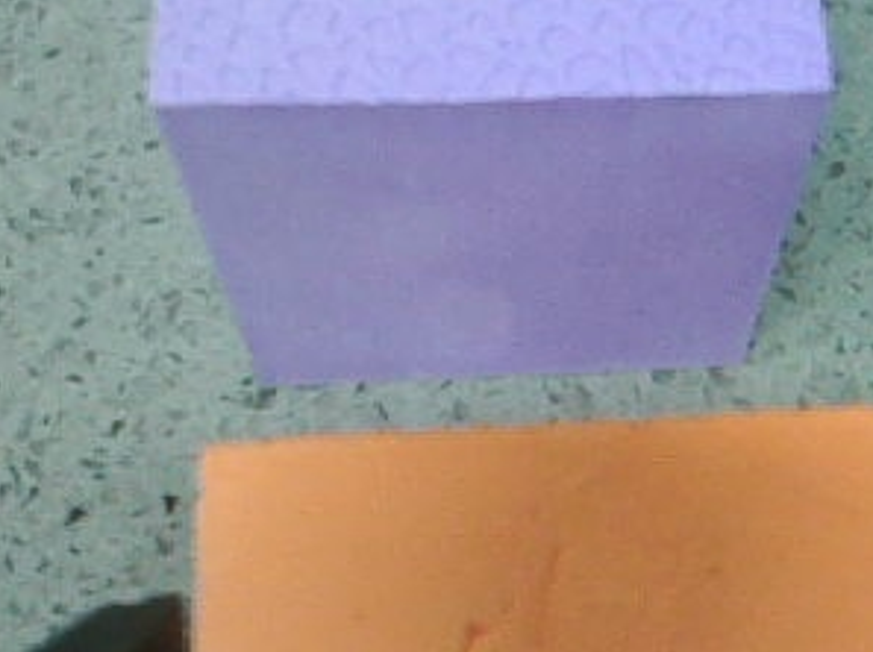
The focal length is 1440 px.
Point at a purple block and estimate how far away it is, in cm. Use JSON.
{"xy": [495, 66], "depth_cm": 12.8}
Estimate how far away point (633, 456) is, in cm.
11.3
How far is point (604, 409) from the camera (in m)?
0.18
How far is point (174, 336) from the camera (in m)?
0.18
